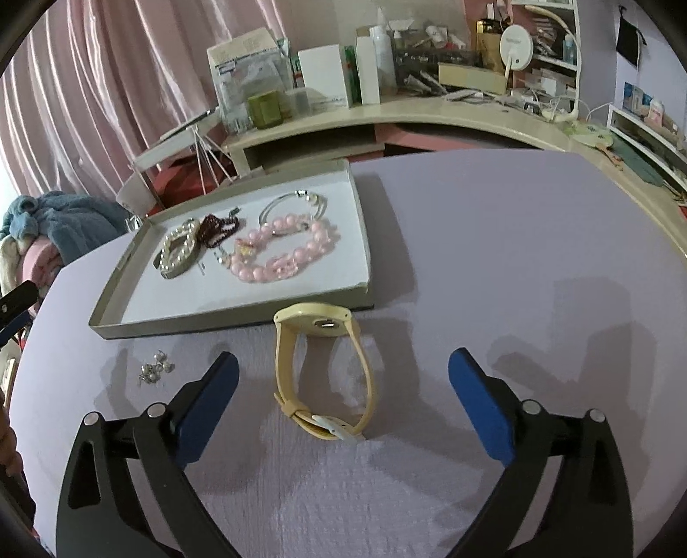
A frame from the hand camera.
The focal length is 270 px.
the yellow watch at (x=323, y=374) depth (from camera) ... 158 mm
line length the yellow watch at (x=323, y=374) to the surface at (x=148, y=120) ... 1111 mm
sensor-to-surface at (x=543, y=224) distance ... 207 mm
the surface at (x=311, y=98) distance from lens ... 591 mm
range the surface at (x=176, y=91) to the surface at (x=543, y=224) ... 1083 mm
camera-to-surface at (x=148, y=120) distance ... 678 mm
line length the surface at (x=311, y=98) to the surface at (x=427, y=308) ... 663 mm
